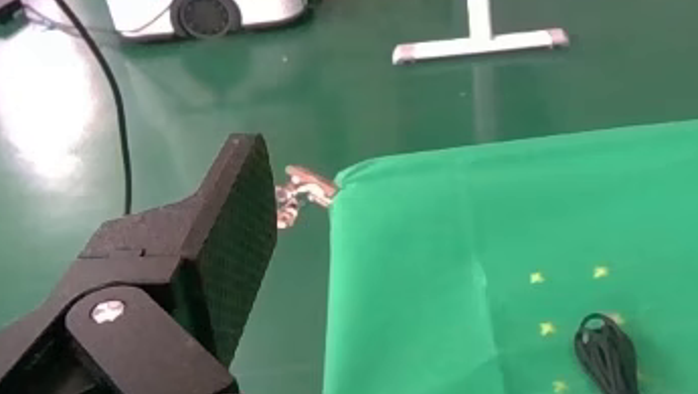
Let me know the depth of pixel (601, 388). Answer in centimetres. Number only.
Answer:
70.5
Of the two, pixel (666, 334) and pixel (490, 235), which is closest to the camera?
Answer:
pixel (666, 334)
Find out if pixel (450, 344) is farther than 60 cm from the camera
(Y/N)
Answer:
Y
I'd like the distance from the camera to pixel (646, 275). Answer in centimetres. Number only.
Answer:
78.9
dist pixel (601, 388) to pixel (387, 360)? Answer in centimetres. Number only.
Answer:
18.0
